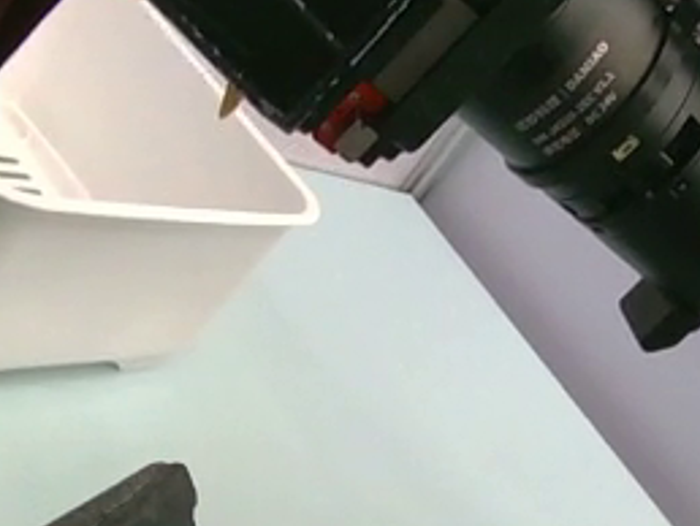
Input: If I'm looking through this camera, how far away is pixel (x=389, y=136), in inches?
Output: 10.0 in
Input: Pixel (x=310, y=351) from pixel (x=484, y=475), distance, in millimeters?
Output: 192 mm
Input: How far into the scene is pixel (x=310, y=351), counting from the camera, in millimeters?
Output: 946 mm
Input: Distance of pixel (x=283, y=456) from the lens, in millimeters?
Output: 805 mm
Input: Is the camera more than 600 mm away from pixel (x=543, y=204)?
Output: Yes
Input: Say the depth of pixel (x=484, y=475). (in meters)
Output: 0.944 m
